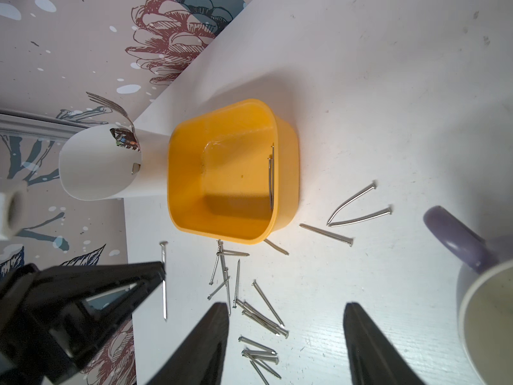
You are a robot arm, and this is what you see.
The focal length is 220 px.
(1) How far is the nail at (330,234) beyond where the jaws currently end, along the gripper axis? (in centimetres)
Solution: 15.6 centimetres along the approach axis.
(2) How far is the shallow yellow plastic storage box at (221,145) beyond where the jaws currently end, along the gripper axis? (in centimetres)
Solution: 31.6 centimetres along the approach axis.
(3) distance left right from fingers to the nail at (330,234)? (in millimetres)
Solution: About 55 millimetres to the right, I think.
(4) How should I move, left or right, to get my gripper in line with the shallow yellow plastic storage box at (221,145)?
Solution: The answer is left.
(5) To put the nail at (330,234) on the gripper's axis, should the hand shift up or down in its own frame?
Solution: It's down in the gripper's frame.
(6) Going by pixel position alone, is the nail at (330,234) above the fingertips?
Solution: Yes.
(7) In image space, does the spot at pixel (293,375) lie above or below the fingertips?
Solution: The spot at pixel (293,375) appears below the fingertips in the frame.
